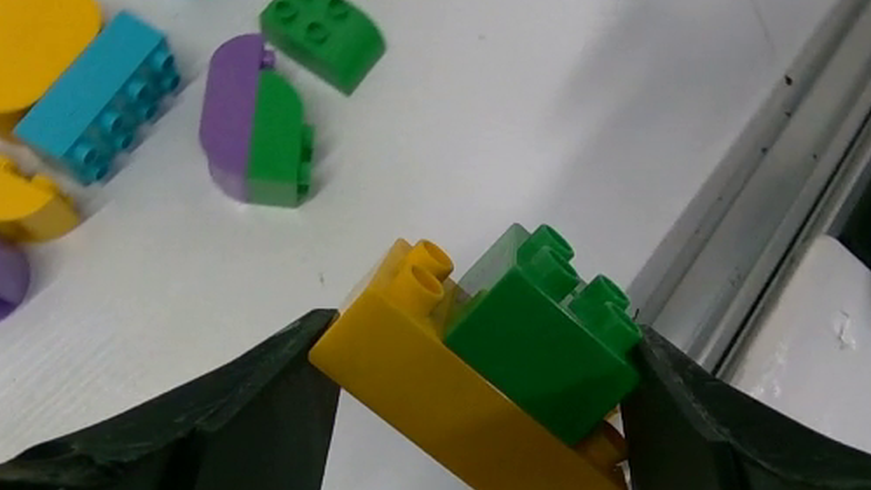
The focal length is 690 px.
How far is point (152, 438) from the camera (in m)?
0.08
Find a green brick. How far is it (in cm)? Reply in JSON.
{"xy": [309, 21], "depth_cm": 29.5}
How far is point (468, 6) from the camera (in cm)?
34.6
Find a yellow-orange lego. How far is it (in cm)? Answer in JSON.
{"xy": [384, 353], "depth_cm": 12.1}
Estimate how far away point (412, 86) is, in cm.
32.6
